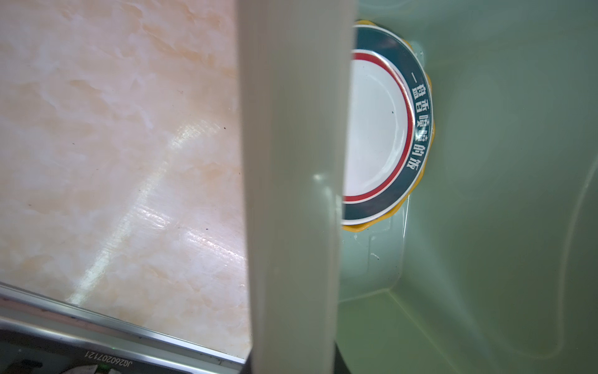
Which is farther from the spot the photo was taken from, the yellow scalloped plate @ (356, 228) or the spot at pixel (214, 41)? The yellow scalloped plate @ (356, 228).
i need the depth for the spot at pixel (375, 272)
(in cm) 29.1 cm.
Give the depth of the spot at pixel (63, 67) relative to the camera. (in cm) 16.4 cm.
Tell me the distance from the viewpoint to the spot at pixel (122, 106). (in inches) 7.0 in.
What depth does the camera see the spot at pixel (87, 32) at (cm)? 16.4 cm.
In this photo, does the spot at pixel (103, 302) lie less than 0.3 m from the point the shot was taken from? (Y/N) Y.
